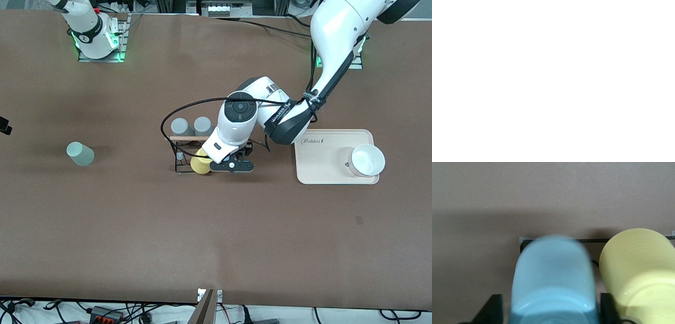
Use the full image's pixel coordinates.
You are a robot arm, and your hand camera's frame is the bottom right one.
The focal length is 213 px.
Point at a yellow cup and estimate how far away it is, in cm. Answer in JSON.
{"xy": [651, 279], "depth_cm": 13.4}
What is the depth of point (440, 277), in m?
0.28
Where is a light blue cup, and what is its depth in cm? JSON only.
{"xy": [553, 295], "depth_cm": 12.7}
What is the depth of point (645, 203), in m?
0.28
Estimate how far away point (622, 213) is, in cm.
28.4
